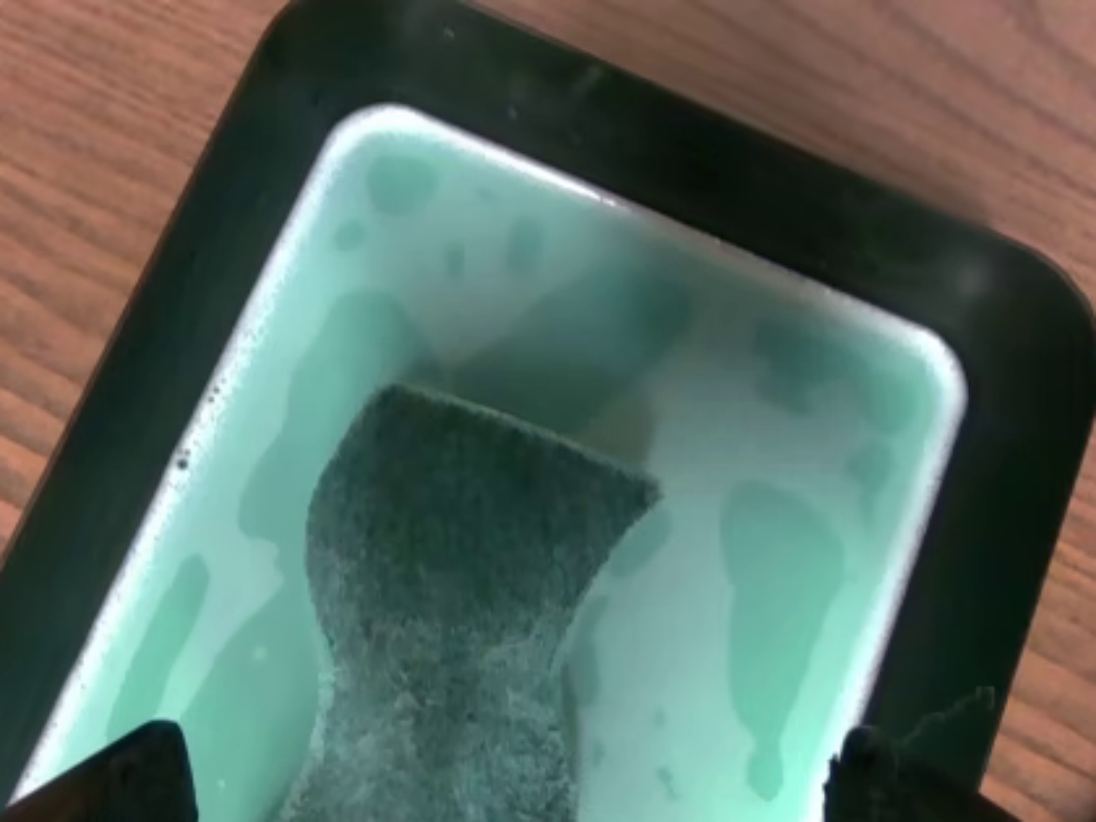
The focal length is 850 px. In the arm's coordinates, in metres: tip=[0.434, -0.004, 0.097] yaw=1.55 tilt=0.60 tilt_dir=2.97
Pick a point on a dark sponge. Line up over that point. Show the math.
Dark sponge: at (442, 651)
Going straight down, the gripper lands at: (471, 696)
Offset right in the picture ≈ -0.006 m
Offset up in the picture ≈ 0.009 m
Picture right, in the arm's axes = (cos(yaw), sin(yaw)) = (cos(1.55), sin(1.55)) = (0.021, 1.000)
Picture up, in the arm's axes = (-sin(yaw), cos(yaw)) = (-1.000, 0.021)
Move = offset right × picture right + offset up × picture up = -0.006 × (0.021, 1.000) + 0.009 × (-1.000, 0.021) = (-0.009, -0.006) m
Goal = tip + move = (0.434, -0.004) + (-0.009, -0.006) = (0.425, -0.010) m
Length of the move = √((-0.009)² + (-0.006)²) = 0.011 m
Already lined up (within 0.02 m)? 0.011 < 0.02, so yes
